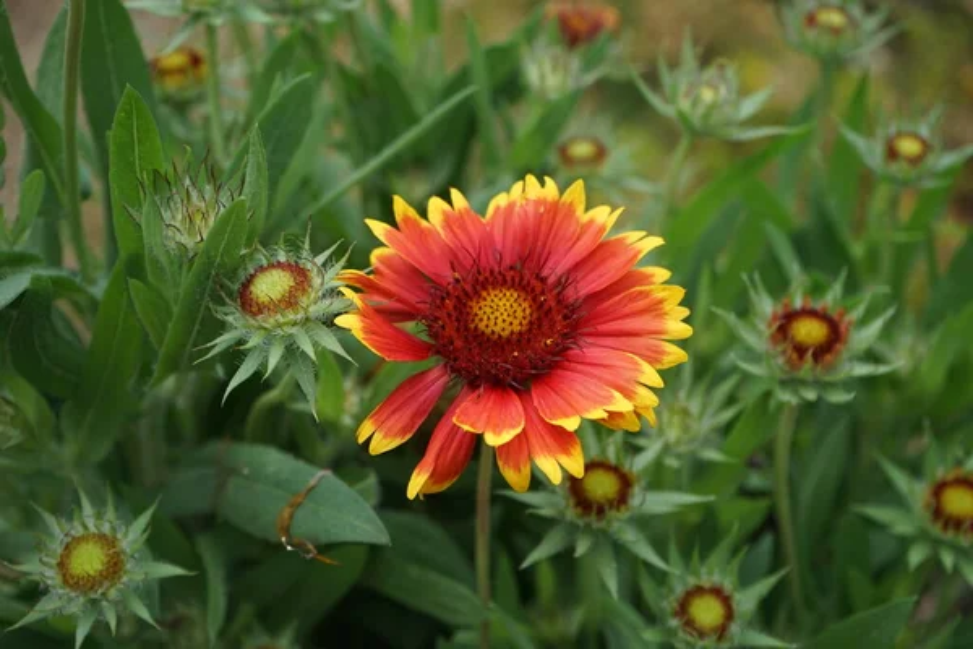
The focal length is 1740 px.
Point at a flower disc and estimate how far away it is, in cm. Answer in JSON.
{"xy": [91, 563], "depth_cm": 37.6}
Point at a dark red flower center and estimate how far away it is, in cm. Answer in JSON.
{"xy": [500, 325], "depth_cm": 37.9}
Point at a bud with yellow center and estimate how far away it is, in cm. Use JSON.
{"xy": [282, 313], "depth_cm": 35.0}
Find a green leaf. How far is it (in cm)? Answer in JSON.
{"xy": [268, 494], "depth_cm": 42.0}
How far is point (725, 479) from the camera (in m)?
0.45
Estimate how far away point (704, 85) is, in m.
0.48
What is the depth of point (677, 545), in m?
0.47
